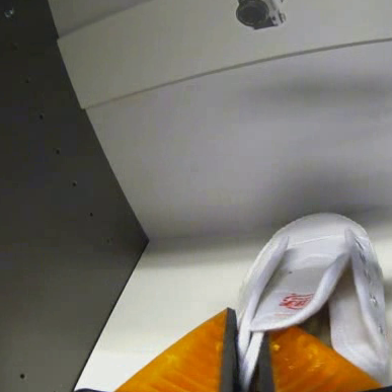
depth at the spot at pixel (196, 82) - 235 millimeters
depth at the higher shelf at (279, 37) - 200 millimeters
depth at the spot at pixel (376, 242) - 232 millimeters
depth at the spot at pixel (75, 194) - 253 millimeters
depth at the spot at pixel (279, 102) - 228 millimeters
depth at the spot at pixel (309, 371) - 90 millimeters
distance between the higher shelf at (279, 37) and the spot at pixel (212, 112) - 83 millimeters
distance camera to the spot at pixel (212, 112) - 246 millimeters
